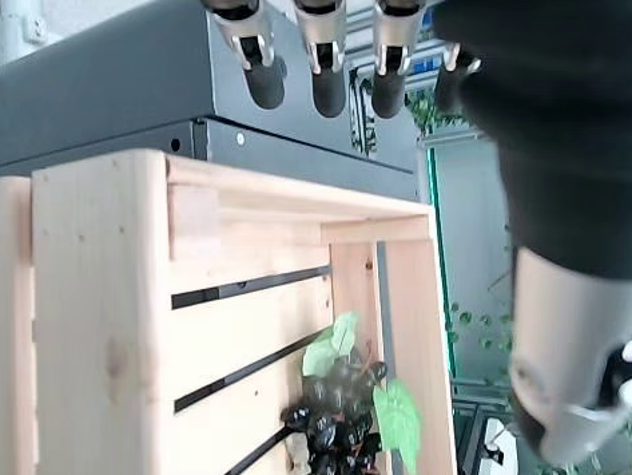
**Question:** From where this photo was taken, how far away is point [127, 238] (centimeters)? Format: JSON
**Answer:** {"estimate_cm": 13.4}

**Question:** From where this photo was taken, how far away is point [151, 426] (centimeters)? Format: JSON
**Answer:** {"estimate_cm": 12.8}

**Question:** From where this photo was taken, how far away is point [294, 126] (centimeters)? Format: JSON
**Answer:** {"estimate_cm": 45.9}

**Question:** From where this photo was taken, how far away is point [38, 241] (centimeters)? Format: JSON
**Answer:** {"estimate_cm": 15.6}

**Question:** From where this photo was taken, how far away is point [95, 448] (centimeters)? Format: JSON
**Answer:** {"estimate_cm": 13.9}

